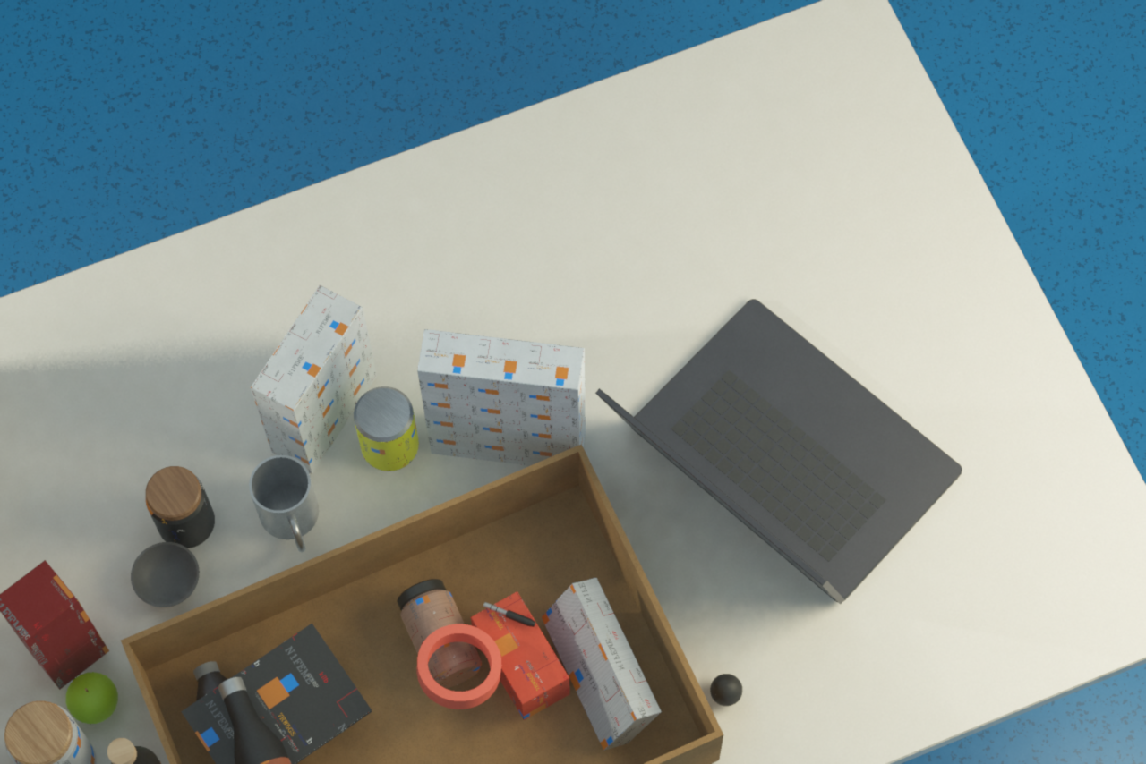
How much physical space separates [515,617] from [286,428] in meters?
0.36

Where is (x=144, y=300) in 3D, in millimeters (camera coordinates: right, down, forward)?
(-559, -107, 3279)

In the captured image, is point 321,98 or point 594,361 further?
point 321,98

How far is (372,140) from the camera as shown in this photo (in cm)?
405.4

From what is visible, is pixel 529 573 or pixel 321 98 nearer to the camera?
pixel 529 573

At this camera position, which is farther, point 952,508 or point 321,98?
point 321,98

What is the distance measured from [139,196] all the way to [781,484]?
1.35 metres

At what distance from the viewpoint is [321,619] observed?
3105 millimetres

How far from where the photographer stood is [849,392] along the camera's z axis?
10.522 feet

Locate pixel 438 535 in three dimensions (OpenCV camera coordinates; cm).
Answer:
(-16.7, 19.0, 310.9)

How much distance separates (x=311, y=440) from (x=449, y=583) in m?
0.25

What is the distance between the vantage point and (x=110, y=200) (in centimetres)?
401.6

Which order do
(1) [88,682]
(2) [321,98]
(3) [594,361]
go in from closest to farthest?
1. (1) [88,682]
2. (3) [594,361]
3. (2) [321,98]

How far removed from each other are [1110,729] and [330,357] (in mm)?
1366

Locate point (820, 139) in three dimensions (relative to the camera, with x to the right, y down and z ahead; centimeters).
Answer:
(33.1, -32.5, 336.3)

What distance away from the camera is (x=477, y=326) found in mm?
3260

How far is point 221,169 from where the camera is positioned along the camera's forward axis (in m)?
4.04

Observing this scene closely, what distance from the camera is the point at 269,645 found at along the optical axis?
10.146 ft

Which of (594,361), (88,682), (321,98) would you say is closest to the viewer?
(88,682)

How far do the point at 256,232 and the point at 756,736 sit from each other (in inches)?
36.92

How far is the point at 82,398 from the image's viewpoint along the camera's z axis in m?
3.23

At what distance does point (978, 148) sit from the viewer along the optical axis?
4.04 metres

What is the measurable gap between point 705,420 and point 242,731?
0.71 m
